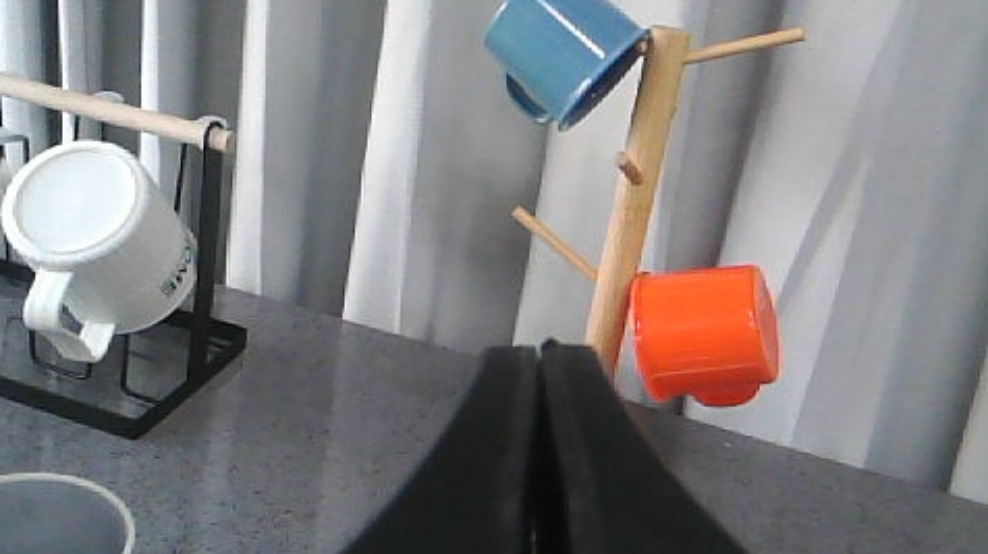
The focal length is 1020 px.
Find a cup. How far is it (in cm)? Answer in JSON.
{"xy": [106, 247], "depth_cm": 54.3}
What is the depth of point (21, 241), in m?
0.538
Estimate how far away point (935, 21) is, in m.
0.610
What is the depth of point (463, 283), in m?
0.794
